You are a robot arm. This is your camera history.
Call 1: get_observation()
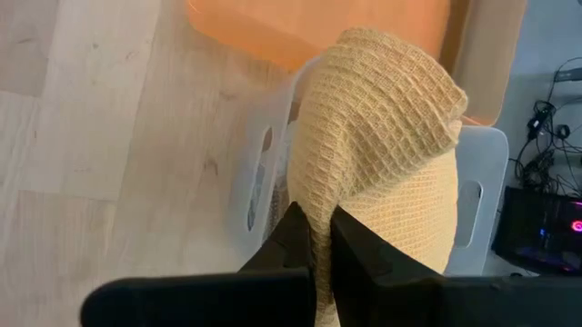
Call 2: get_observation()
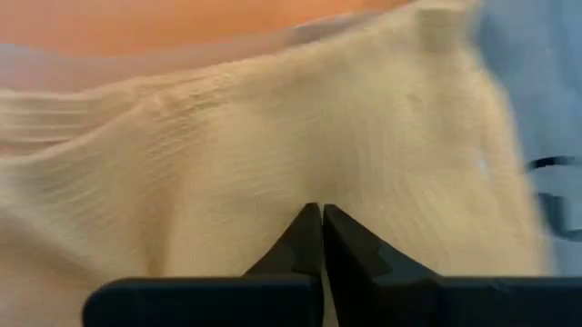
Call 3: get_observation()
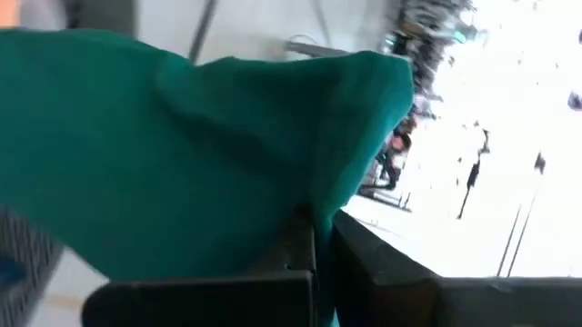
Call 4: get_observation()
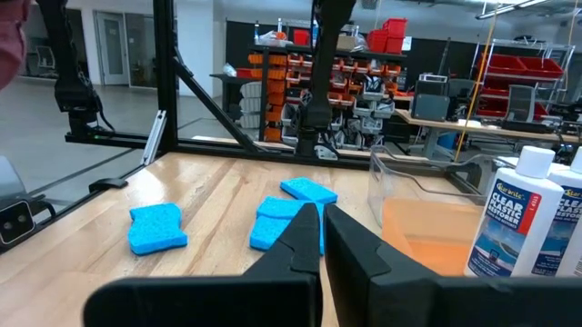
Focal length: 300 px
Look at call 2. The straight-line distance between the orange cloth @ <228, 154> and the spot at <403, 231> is 0.075 meters.
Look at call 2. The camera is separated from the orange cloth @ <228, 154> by 0.117 meters.
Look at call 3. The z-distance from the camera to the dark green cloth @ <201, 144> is 0.136 meters.
